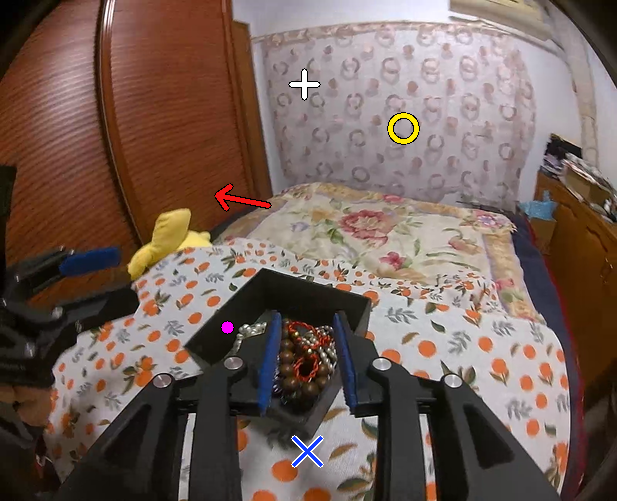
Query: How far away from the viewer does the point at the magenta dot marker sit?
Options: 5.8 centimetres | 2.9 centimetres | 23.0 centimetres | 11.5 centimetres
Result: 23.0 centimetres
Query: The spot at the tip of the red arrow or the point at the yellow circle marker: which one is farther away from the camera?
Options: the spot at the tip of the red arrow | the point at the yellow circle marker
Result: the point at the yellow circle marker
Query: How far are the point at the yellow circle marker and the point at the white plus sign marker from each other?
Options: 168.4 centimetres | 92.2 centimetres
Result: 92.2 centimetres
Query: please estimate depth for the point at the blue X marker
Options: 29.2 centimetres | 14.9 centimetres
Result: 14.9 centimetres
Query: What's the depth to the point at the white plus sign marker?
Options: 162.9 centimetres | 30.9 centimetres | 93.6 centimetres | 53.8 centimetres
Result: 162.9 centimetres
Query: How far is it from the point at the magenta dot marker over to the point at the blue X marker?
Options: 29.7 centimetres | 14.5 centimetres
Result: 14.5 centimetres
